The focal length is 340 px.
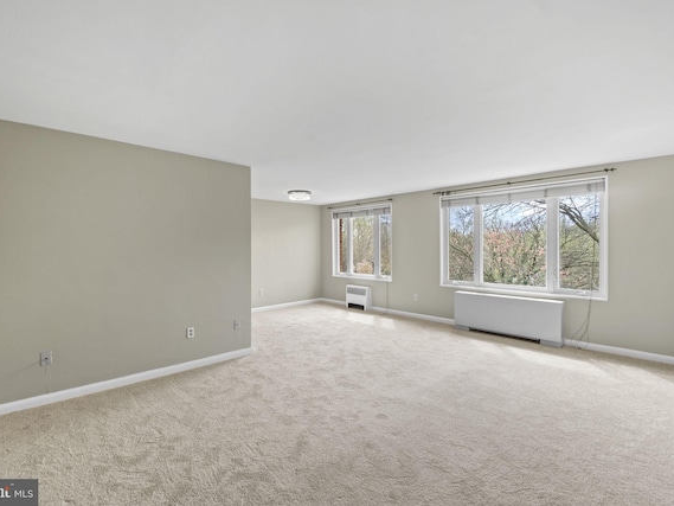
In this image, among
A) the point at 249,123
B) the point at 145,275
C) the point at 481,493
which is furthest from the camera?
the point at 145,275

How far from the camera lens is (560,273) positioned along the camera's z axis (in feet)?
15.5

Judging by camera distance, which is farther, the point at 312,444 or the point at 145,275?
the point at 145,275

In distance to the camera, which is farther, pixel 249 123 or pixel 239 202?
pixel 239 202

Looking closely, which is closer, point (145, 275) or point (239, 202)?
point (145, 275)

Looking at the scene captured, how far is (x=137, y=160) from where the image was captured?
11.1 feet

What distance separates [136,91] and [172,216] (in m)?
1.58

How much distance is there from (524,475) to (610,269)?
3392 millimetres

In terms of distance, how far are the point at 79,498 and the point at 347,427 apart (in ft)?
5.25

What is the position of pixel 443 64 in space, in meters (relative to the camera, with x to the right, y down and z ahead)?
(0.59, -1.04, 1.90)

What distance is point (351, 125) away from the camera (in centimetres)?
283

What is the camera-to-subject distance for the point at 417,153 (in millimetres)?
3696

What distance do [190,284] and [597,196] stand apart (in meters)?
5.11

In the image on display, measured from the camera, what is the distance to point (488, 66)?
1.93 meters

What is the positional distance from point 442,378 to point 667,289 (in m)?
2.80

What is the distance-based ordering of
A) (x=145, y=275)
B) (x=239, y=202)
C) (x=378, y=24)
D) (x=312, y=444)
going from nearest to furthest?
1. (x=378, y=24)
2. (x=312, y=444)
3. (x=145, y=275)
4. (x=239, y=202)

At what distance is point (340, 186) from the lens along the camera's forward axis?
222 inches

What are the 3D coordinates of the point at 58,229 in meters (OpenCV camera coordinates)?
(-2.40, -0.20, 2.94)

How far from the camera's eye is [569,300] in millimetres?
4563

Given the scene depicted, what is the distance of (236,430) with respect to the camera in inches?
97.4

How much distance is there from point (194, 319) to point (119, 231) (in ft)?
3.89

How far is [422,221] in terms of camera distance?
6.18 m

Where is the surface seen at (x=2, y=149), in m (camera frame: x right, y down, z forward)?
(-2.64, -0.81, 2.69)
